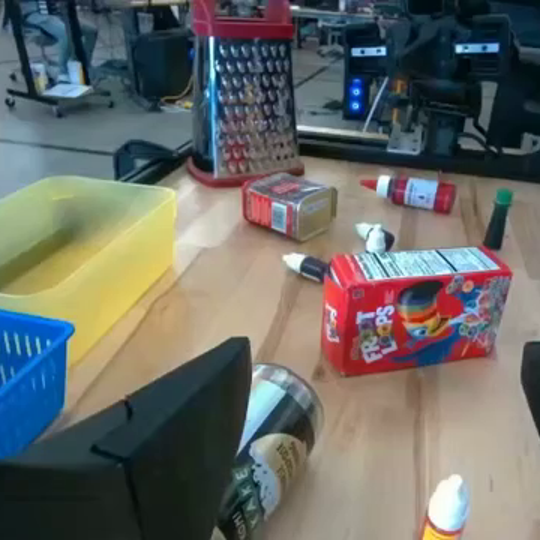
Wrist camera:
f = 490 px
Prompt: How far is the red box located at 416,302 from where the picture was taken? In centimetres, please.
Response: Roughly 29.7 centimetres from the viewpoint.

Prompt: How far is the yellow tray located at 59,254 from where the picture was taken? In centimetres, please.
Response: Roughly 39.1 centimetres from the viewpoint.

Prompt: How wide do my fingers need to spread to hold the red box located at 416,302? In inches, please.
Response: roughly 2.9 inches

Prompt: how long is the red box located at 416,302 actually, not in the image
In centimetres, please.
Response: It comes to about 11.6 centimetres.

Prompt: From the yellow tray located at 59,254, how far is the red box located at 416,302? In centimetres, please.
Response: roughly 29.3 centimetres

